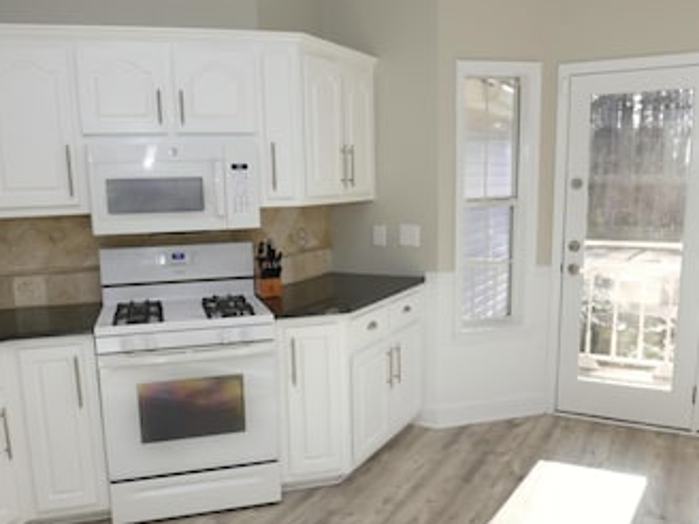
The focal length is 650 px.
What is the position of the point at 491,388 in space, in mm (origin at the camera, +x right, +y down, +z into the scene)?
(904, 812, 4101)

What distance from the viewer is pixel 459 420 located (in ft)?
13.3

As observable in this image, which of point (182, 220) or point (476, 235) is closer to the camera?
point (182, 220)

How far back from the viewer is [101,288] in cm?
340

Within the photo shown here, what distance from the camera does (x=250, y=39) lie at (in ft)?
10.7

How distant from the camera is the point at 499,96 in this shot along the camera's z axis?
3954 millimetres

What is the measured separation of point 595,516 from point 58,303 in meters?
2.84

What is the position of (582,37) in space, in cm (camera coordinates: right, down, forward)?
(136, -130, 384)

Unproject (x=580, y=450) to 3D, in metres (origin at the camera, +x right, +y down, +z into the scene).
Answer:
(1.31, 1.07, 3.63)

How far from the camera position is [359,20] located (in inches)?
158

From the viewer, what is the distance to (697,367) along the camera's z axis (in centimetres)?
374

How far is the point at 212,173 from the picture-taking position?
318cm

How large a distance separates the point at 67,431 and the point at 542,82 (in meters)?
3.19

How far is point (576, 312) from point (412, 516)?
5.82 feet

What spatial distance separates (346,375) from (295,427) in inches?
13.9

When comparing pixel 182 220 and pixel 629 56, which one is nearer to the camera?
pixel 182 220

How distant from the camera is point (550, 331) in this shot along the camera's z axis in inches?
162

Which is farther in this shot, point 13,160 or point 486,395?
point 486,395

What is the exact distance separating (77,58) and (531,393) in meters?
3.20

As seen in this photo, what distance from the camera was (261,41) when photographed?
3.26 m

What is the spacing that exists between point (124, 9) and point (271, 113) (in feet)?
3.11
